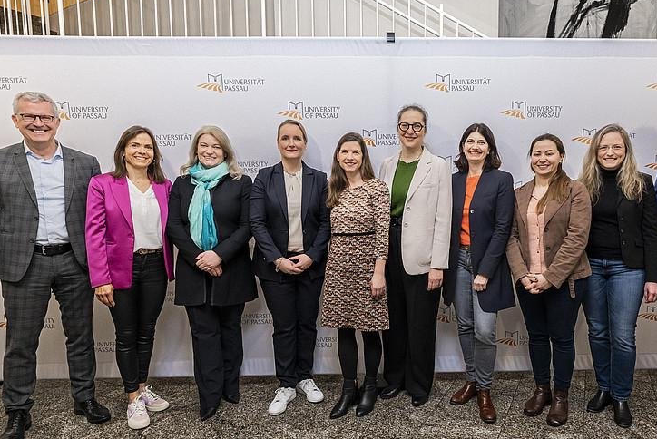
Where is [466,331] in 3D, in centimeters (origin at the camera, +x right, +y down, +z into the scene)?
(78, 63, 278)

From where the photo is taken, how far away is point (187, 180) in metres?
2.80

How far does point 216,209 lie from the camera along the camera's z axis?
2.76 meters

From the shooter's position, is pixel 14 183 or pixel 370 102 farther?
pixel 370 102

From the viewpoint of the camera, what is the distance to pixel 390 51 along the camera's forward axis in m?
3.19

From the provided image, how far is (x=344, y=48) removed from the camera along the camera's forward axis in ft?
10.5

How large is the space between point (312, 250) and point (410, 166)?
0.71 metres

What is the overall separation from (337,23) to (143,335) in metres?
3.08

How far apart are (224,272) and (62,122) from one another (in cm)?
149

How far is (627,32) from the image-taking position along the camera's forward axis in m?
4.35

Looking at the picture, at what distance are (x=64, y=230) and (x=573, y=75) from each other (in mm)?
3061

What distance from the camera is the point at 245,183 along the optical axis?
9.33ft

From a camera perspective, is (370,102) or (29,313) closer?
(29,313)

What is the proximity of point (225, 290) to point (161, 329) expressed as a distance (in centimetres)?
92

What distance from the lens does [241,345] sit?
2.98m

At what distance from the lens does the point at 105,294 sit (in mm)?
2665

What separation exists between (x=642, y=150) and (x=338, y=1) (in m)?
2.76

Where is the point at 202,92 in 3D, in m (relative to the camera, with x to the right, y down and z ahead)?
(-0.77, -0.79, 3.28)

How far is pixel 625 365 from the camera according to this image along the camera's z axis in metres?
2.50

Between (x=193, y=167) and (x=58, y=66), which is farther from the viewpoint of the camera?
(x=58, y=66)

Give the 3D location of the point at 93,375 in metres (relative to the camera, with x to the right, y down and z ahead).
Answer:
(-1.30, 0.87, 2.90)
